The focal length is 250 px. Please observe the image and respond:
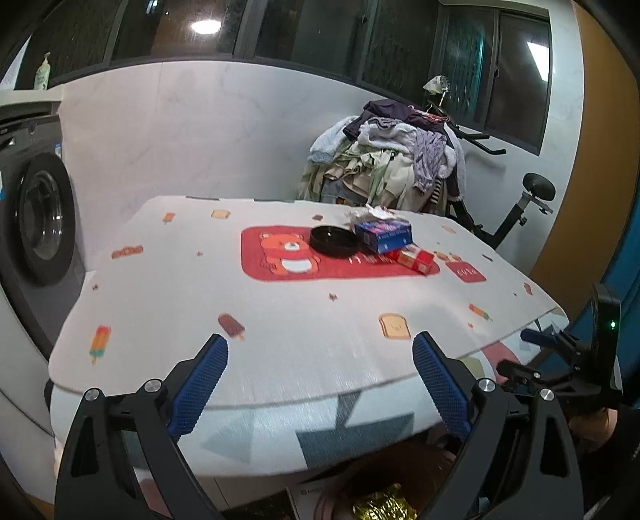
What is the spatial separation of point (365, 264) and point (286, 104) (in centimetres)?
102.9

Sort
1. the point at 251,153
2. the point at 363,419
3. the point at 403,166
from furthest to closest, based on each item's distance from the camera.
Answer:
1. the point at 251,153
2. the point at 403,166
3. the point at 363,419

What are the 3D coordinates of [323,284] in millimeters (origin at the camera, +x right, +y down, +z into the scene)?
(8, 27, 355)

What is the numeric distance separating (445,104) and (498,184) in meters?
0.820

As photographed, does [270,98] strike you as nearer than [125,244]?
No

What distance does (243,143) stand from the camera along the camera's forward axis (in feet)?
3.415

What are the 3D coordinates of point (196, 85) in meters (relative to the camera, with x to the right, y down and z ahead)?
(-0.532, -0.789, 0.758)

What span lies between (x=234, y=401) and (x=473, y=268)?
545mm

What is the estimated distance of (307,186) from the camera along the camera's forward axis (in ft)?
4.040

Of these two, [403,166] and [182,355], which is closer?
[182,355]

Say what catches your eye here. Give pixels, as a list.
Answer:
- green light [612, 324]

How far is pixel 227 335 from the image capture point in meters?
0.247

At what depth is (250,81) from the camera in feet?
2.861

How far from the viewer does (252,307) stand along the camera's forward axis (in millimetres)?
291

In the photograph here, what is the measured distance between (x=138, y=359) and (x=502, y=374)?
1.201 ft

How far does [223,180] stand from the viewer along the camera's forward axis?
3.582ft

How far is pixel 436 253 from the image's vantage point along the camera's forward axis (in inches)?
20.34

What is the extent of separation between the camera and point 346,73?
1.222 meters
